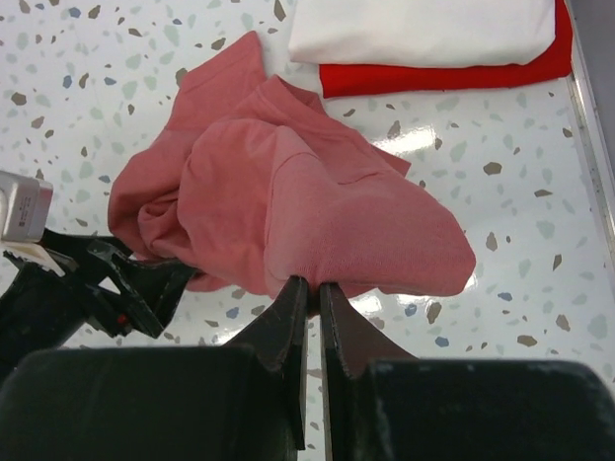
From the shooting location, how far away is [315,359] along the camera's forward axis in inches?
18.43

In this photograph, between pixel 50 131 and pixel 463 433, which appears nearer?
pixel 463 433

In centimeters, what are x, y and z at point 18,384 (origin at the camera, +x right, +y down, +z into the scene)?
(-2.4, 1.3, 3.3)

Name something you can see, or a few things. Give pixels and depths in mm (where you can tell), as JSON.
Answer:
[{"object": "folded bright red t-shirt", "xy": [443, 76], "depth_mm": 393}, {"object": "coral-red t-shirt", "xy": [291, 211]}, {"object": "folded white t-shirt", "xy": [419, 27], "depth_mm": 360}]

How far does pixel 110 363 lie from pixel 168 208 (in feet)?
1.16

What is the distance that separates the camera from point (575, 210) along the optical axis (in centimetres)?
40.7

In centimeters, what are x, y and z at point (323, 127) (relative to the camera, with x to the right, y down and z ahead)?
(1.5, -9.9, 37.4)

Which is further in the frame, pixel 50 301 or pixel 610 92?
pixel 610 92

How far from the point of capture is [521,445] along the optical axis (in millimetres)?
28

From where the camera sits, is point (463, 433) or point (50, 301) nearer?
point (463, 433)

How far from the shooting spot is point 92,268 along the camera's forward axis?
0.987 ft

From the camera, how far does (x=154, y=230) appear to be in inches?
14.09

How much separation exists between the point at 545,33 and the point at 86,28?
0.50 meters

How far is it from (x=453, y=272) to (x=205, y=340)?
0.39 meters

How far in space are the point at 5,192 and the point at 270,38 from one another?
313 mm

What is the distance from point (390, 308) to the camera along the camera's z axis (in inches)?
17.61

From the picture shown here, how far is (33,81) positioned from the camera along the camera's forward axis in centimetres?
49.2

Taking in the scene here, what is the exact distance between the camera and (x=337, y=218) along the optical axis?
0.15m
